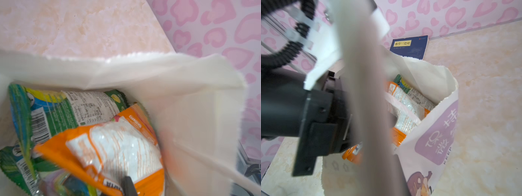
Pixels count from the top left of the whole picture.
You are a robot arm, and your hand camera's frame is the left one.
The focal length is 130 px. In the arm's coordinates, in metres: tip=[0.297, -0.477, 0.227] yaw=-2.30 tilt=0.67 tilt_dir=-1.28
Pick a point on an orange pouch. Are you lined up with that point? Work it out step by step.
Orange pouch: pixel (113, 148)
Spot straight below the gripper: (81, 144)
Error right in the image ≈ -0.006 m, after correcting for the viewing angle (in raw pixels, the point is right of the landing spot)
Error up in the image ≈ 0.026 m, after correcting for the viewing angle (in raw pixels, the point is below the landing spot)
Image right, in the arm's axes = (cos(yaw), sin(yaw)) = (cos(-2.30), sin(-2.30)) = (-0.666, -0.746)
Image up, in the arm's axes = (-sin(yaw), cos(yaw)) = (0.746, -0.666)
Move = error right · image right + error up · image up = -0.006 · (-0.666, -0.746) + 0.026 · (0.746, -0.666) = (0.023, -0.013) m
Target = tip + move = (0.297, -0.477) + (0.023, -0.013) = (0.320, -0.490) m
Distance to move = √(0.023² + (-0.013)²) = 0.026 m
Lined up (within 0.02 m)? 0.026 ≥ 0.02, so no
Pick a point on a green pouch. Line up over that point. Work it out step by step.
Green pouch: pixel (59, 114)
Spot straight below the gripper: (81, 144)
Error right in the image ≈ -0.042 m
Error up in the image ≈ 0.050 m
Image right, in the arm's axes = (cos(yaw), sin(yaw)) = (cos(-2.30), sin(-2.30)) = (-0.666, -0.746)
Image up, in the arm's axes = (-sin(yaw), cos(yaw)) = (0.746, -0.666)
Move = error right · image right + error up · image up = -0.042 · (-0.666, -0.746) + 0.050 · (0.746, -0.666) = (0.065, -0.002) m
Target = tip + move = (0.297, -0.477) + (0.065, -0.002) = (0.362, -0.479) m
Distance to move = √(0.065² + (-0.002)²) = 0.065 m
Lined up to begin with (within 0.02 m)? 0.065 ≥ 0.02, so no
